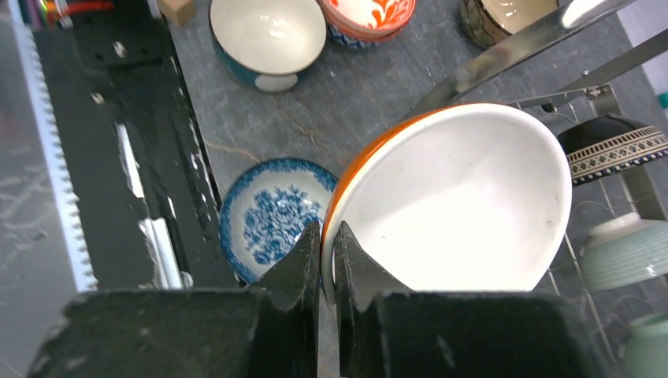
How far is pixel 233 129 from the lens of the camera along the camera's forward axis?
35.3cm

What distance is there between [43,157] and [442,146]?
33.7 centimetres

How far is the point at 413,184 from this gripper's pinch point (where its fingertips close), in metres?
0.052

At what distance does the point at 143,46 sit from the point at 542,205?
0.370 meters

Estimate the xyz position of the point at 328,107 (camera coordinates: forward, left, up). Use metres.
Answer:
(0.388, 0.004, 0.094)

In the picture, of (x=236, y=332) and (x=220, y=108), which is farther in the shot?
(x=220, y=108)

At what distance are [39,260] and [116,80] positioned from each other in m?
0.175

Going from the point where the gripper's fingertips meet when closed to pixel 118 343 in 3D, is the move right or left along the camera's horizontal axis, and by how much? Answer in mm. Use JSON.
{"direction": "left", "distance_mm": 18}

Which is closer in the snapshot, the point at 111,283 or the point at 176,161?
the point at 111,283

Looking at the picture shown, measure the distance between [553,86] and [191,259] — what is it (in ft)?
1.756

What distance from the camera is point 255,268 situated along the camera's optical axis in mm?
300

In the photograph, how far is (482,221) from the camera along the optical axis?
0.179 metres

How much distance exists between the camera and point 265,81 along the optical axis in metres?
0.319

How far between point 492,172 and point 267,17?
0.304m

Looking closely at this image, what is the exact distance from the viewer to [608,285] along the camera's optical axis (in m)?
0.336

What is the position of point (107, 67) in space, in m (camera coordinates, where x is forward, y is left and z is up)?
(0.325, 0.217, 0.118)

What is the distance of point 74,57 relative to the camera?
0.322 meters

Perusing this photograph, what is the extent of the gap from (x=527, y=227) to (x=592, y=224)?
39.1 cm

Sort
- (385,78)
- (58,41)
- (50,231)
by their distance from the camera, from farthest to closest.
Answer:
(385,78) → (58,41) → (50,231)

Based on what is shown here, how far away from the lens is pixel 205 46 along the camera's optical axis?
363mm

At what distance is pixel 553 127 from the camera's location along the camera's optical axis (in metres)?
0.476

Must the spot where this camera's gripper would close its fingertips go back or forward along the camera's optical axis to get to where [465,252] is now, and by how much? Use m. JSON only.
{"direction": "forward", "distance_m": 0.035}

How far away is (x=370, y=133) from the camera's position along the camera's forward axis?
39.6cm

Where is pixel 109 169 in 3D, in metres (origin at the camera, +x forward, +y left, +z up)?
(0.310, 0.205, 0.019)

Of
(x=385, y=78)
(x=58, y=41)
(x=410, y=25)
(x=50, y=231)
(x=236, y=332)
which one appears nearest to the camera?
(x=236, y=332)

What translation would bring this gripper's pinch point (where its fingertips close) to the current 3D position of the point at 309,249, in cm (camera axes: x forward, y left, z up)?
(-4.2, 0.6, -0.2)

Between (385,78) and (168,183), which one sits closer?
(168,183)
